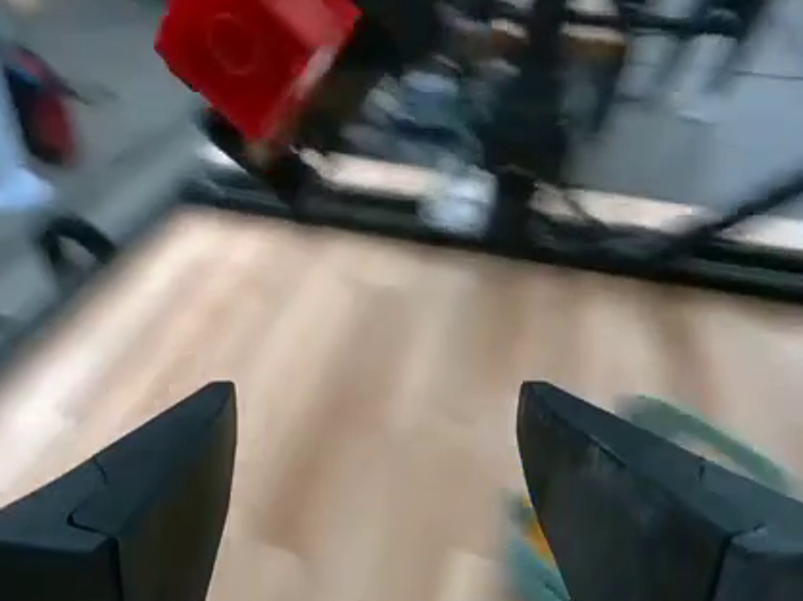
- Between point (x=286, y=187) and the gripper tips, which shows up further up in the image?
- point (x=286, y=187)
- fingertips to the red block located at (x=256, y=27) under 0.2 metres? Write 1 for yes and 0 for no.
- 1
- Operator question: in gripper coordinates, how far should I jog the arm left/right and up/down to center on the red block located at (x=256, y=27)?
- 0.026 metres to the left, 0.066 metres up
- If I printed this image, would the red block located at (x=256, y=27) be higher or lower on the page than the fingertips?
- higher
